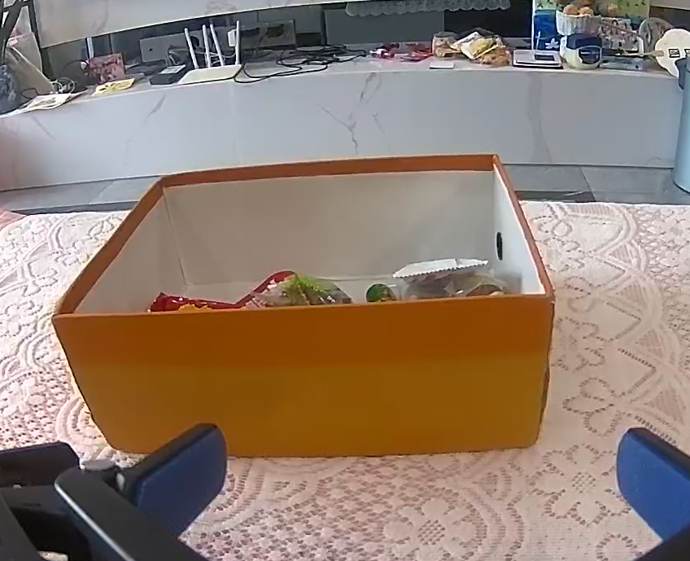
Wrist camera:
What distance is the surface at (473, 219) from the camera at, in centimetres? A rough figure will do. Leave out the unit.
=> 50
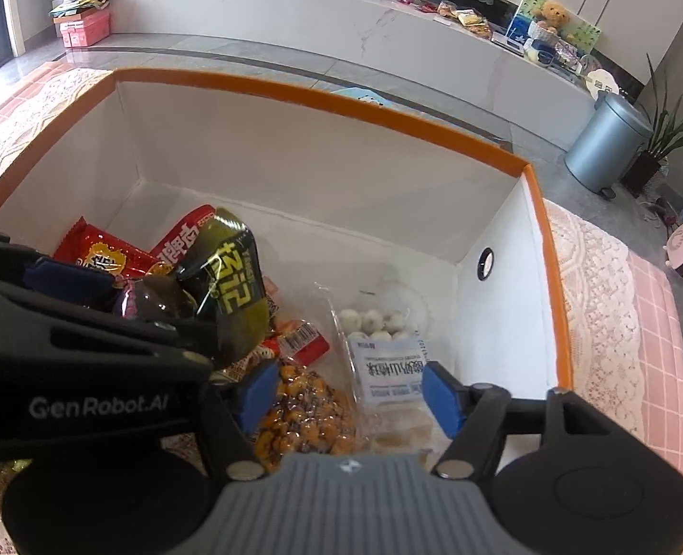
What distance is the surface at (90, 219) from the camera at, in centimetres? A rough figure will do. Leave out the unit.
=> 21
